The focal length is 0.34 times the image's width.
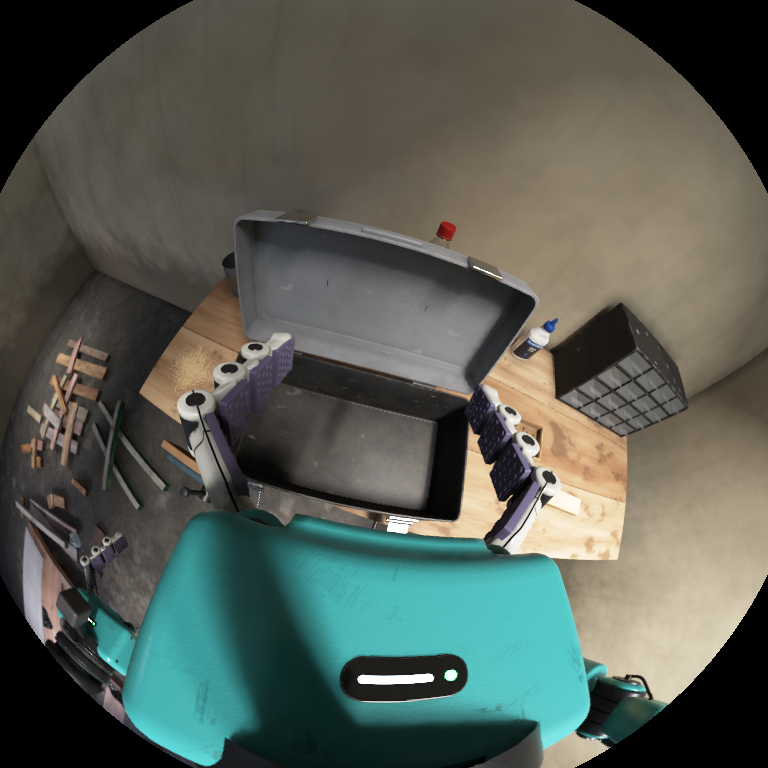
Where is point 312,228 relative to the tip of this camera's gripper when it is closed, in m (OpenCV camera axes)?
(-0.095, -0.202, 0.141)

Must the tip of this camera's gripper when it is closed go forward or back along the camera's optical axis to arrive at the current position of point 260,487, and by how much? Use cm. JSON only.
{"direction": "forward", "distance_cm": 15.5}

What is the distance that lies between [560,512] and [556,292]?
1.879ft

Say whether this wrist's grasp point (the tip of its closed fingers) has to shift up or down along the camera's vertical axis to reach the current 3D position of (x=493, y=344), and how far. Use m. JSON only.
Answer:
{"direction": "up", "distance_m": 0.059}

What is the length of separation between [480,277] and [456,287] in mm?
37

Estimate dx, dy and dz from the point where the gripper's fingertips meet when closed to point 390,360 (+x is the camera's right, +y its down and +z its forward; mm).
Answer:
(10, -35, 278)

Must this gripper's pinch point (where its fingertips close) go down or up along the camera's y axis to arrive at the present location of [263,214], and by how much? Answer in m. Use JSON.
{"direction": "up", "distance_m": 0.205}

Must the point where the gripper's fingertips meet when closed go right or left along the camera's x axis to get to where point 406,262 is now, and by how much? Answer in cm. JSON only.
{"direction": "right", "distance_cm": 2.9}

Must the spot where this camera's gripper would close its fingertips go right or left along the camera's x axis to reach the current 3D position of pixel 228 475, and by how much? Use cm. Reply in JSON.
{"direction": "left", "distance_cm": 4.2}

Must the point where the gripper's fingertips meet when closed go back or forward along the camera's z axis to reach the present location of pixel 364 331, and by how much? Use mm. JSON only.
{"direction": "forward", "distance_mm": 266}

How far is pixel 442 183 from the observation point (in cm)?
43.4

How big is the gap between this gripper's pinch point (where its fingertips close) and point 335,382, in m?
0.315

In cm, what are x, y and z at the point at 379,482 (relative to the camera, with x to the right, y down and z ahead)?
(-0.8, 18.3, 45.6)

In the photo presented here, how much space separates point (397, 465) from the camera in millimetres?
476

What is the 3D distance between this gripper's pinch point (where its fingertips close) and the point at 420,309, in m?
0.252

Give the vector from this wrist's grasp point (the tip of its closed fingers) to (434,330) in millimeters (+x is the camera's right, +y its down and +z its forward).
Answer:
(79, -81, 247)

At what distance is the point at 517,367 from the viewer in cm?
64.6

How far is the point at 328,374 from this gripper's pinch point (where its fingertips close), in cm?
29.8

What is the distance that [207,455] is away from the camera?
0.207ft

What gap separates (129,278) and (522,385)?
8.921 feet
